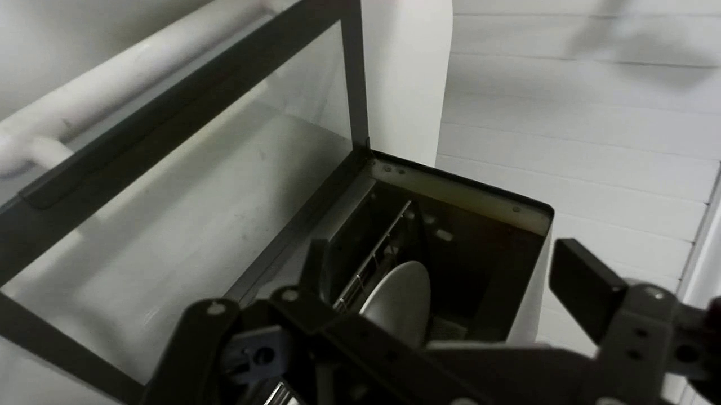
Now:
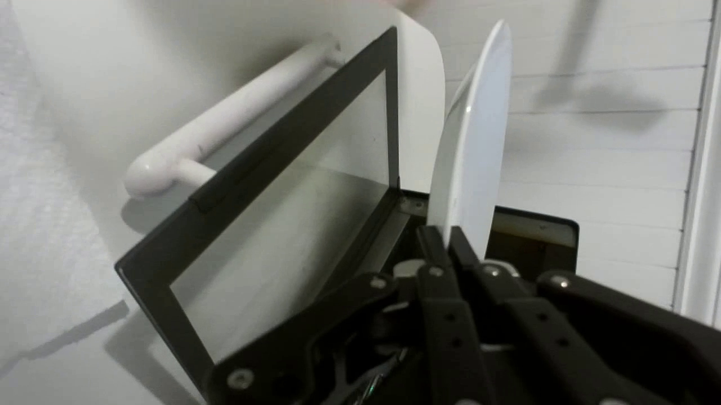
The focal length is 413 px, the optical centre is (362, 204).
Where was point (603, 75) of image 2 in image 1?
[652, 20]
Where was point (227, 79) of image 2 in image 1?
[123, 30]
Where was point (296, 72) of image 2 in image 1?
[217, 23]
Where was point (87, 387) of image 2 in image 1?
out of view
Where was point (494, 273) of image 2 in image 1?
on the gripper
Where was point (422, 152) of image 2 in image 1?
[413, 105]
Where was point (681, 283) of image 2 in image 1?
[695, 259]
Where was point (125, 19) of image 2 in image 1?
out of view
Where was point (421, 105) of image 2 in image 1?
[415, 51]
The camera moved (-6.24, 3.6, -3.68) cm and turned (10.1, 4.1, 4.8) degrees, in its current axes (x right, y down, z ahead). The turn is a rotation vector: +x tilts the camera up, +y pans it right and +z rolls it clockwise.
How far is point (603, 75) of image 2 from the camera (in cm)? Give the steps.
Match in image 1: (652, 20)
Lens distortion: small
With the camera's turn undone = (652, 20) rotated by (-10.1, -4.1, -4.8) degrees = (582, 88)
Shift in x = 582 - 603 = -21 px
Pixels from centre = 582 - 362 = 220 px
Depth = (focal length * move right - pixels from centre * move ahead) / shift = (413 * (-6.24) - 220 * (-3.68)) / (-21) = (-2577.12 - (-809.6)) / (-21) = -1767.52 / (-21) = 84.2 cm
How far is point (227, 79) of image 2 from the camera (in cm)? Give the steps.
Match in image 1: (123, 30)
Lens distortion: small
With the camera's turn undone = (123, 30) rotated by (-10.1, -4.1, -4.8) degrees = (85, 126)
Shift in x = 85 - 227 = -142 px
Pixels from centre = 85 - 362 = -277 px
Depth = (focal length * move right - pixels from centre * move ahead) / shift = (413 * (-6.24) - (-277) * (-3.68)) / (-142) = (-2577.12 - 1019.36) / (-142) = -3596.48 / (-142) = 25.3 cm
